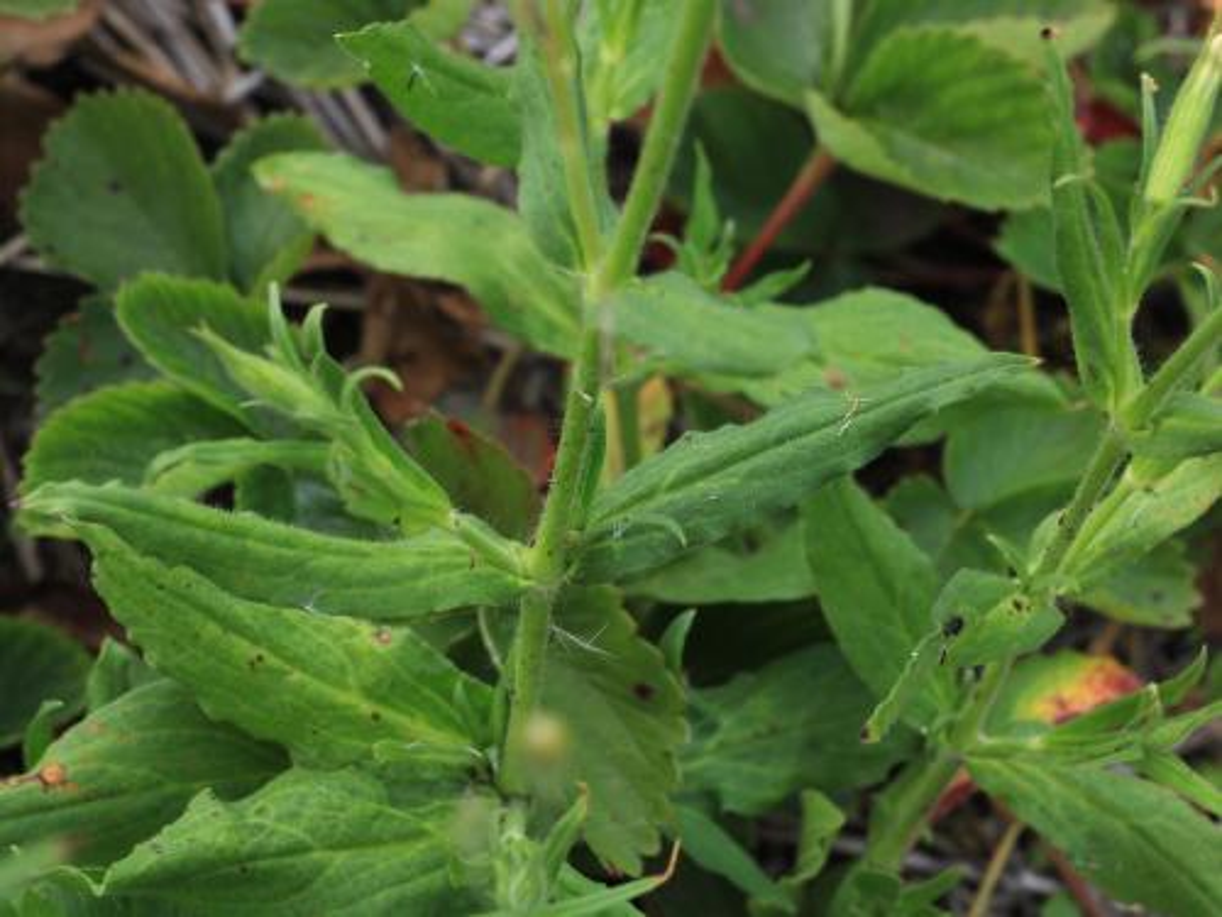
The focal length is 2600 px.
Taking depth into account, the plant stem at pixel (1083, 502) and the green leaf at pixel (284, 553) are ten centimetres apart.
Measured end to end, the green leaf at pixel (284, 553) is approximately six centimetres.
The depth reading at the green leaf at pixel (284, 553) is thirty-one centimetres.
